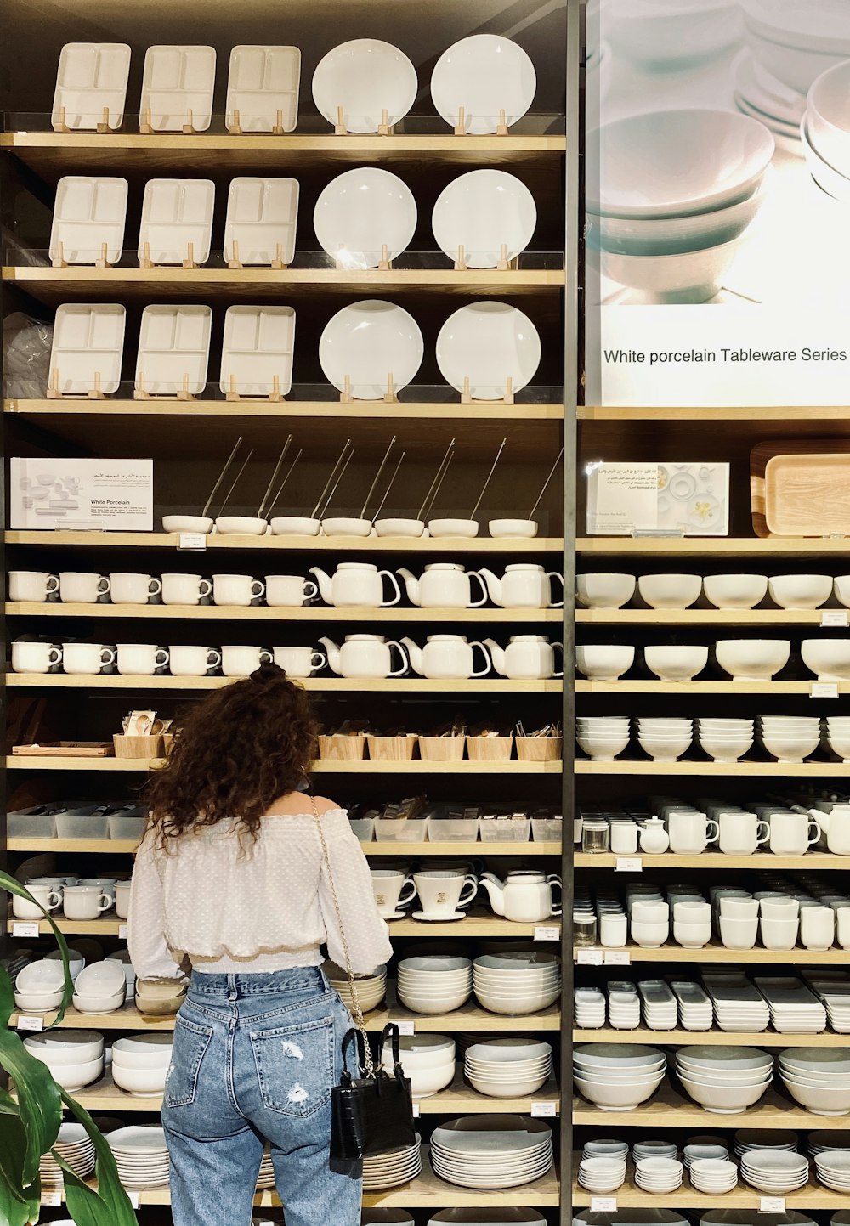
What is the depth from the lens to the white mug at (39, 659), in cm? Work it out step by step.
Edge pixels: (11, 656), (62, 657)
Real span across the line of sight ≈ 12.7 cm
Span in the image = sqrt((62 - 11)^2 + (657 - 656)^2) = 51 px
Focal length ≈ 1020 px
Distance from the camera = focal length * real span / span in the image = 1020 * 12.7 / 51 = 254.0 cm
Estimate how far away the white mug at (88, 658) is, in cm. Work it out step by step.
Edge pixels: (61, 658), (115, 658)
Real span across the line of sight ≈ 13.3 cm
Span in the image = 115 - 61 = 54 px
Distance from the camera = focal length * real span / span in the image = 1020 * 13.3 / 54 = 251.2 cm
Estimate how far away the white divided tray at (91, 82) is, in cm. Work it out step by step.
Edge pixels: (91, 43), (91, 131)
Real span across the line of sight ≈ 22.5 cm
Span in the image = 131 - 43 = 88 px
Distance from the camera = focal length * real span / span in the image = 1020 * 22.5 / 88 = 260.8 cm
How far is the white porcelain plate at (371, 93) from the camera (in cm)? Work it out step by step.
Edge pixels: (312, 87), (417, 87)
Real span across the line of sight ≈ 27.1 cm
Span in the image = 417 - 312 = 105 px
Distance from the camera = focal length * real span / span in the image = 1020 * 27.1 / 105 = 263.3 cm
